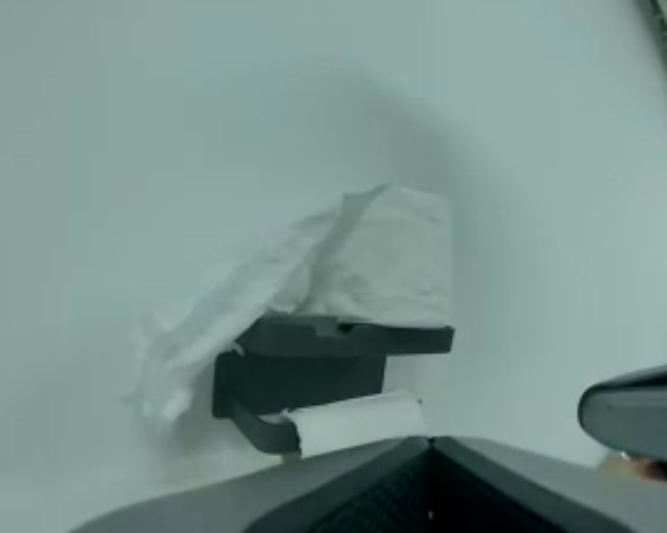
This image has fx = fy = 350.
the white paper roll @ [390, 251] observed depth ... 0.246 metres
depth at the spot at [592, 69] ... 0.643 metres
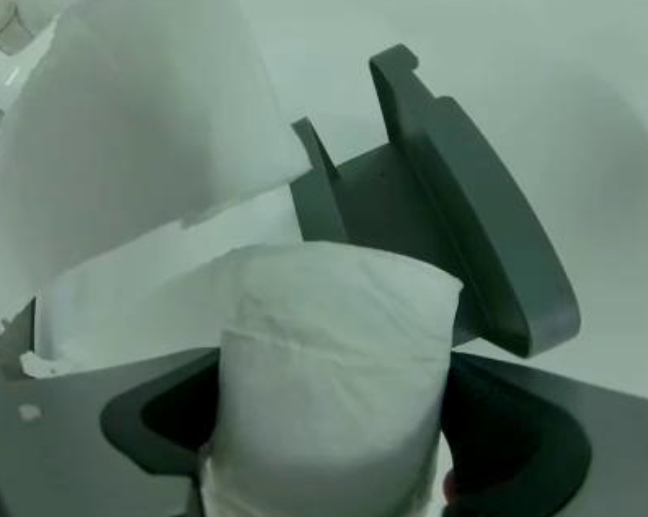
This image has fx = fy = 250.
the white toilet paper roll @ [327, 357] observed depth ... 0.061 metres
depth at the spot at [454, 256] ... 0.155 metres
